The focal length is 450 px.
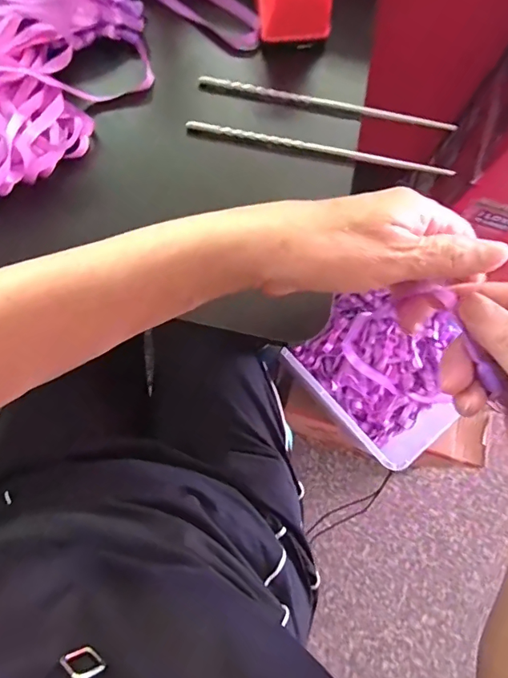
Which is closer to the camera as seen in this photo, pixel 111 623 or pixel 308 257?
pixel 308 257

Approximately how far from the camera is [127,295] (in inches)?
8.84

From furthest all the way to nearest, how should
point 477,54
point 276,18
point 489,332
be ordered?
point 477,54 → point 276,18 → point 489,332

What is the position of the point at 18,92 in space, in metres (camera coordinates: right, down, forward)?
(-0.197, -0.206, 0.346)

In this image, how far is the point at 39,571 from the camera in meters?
0.248

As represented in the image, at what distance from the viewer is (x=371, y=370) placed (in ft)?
1.589

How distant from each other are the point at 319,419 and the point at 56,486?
486 millimetres

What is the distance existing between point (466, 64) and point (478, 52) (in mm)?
19

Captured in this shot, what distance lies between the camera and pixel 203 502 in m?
0.428

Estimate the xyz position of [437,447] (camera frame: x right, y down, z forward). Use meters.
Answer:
(0.322, 0.192, 0.846)

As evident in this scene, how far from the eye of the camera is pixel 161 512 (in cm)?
39.7

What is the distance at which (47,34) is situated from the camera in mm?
355

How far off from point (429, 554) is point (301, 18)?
1.056 metres

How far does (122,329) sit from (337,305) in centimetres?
58.6

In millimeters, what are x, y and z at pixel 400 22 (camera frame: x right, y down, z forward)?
(206, -452, 640)

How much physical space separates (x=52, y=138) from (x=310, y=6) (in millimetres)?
248

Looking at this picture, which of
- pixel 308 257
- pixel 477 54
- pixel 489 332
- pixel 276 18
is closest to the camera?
pixel 308 257

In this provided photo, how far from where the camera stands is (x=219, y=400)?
0.550 m

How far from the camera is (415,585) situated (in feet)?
3.362

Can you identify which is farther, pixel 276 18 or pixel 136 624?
pixel 276 18

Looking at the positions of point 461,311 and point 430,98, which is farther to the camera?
point 430,98

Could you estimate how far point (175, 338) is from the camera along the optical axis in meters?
0.548

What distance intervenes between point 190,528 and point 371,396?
0.428 metres
